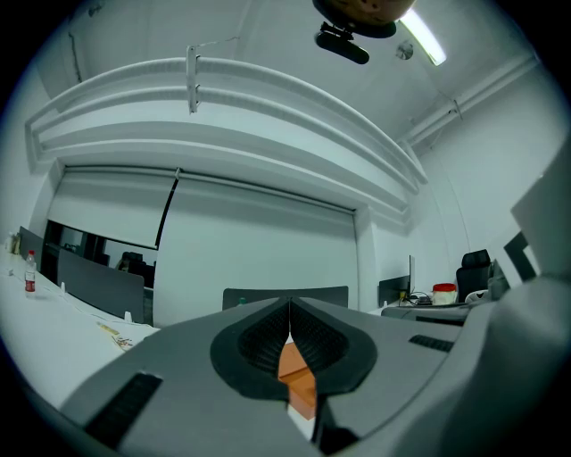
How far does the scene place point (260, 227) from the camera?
1.05 meters

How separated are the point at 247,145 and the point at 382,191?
156.3 centimetres

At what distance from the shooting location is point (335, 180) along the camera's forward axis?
1.25 meters

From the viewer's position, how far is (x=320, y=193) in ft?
3.99

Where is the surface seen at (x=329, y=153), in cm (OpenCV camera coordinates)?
(40.1, -71.3, 113.8)

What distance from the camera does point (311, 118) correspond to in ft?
2.49

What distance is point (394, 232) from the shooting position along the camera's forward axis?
148.9cm

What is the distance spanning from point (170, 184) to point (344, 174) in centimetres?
157.3

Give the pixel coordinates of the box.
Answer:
[298, 376]

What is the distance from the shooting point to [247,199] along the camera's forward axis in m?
1.07

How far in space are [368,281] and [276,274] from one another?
0.92 m

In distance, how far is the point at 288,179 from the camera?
106.2 centimetres

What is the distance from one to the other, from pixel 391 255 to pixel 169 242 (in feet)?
6.96

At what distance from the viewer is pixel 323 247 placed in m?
1.21

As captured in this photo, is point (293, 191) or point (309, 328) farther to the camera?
point (293, 191)

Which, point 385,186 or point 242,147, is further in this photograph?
point 385,186

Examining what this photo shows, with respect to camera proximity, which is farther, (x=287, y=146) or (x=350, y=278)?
(x=350, y=278)

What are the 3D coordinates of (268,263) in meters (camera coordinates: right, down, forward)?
(-0.141, 0.256, 0.992)
